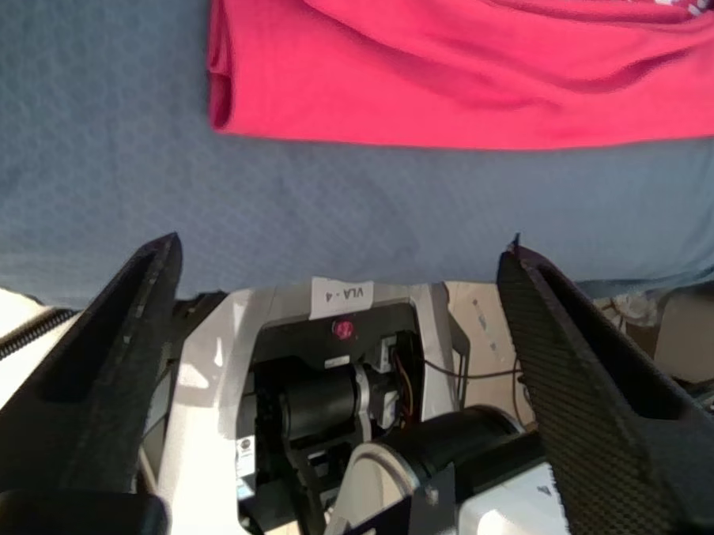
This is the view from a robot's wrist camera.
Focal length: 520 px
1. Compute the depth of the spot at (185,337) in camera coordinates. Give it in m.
0.602 m
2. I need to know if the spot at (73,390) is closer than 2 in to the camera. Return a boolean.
false
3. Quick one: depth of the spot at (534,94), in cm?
29.8 cm
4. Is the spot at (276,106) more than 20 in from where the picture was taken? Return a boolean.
false
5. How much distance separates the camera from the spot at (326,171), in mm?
257 mm
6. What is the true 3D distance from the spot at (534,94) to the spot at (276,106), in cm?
16.1 cm
